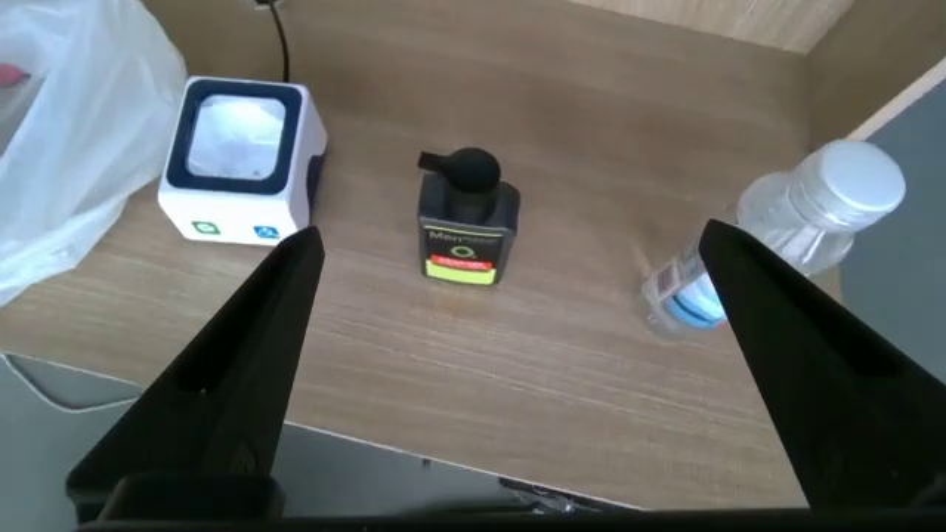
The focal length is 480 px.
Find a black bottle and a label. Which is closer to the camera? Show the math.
Black bottle: at (467, 209), depth ≈ 29.5 cm
Label: at (464, 251), depth ≈ 33.5 cm
Depths: 29.5 < 33.5
Answer: black bottle
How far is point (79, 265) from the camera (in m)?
0.367
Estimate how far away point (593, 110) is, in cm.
46.5
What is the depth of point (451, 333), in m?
0.373
